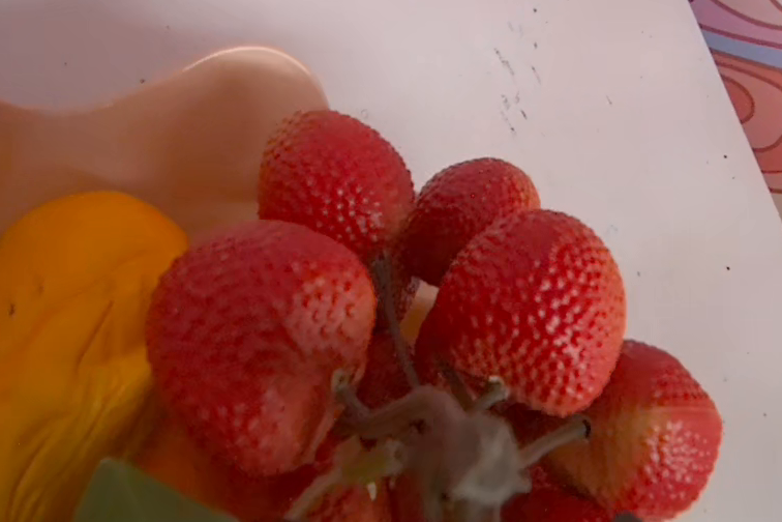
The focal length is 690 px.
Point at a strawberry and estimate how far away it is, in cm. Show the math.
Location: (259, 322)
Endpoints: (159, 282), (333, 382)
Size in the image = √((333 - 159)² + (382 - 282)²) = 201 px
Actual size ≈ 3.5 cm
Distance = focal length · actual size / size in the image = 690 · 3.5 / 201 = 12.0 cm
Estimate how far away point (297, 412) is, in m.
0.114
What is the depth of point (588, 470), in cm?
14.4
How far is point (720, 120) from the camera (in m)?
0.581
